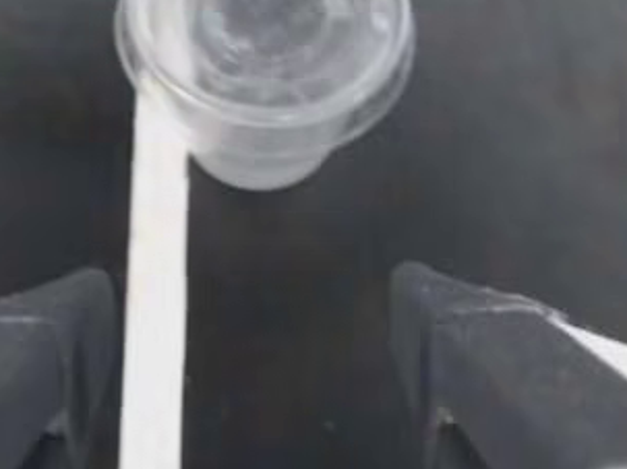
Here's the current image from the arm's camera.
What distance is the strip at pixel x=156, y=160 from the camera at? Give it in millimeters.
about 224 millimeters
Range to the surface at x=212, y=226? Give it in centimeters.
about 21.9 centimeters
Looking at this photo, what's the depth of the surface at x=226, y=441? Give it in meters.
about 0.203 meters
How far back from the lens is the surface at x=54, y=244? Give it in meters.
about 0.215 meters
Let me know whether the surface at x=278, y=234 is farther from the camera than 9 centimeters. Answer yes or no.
yes
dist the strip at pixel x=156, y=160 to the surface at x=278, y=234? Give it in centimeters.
about 2.5 centimeters
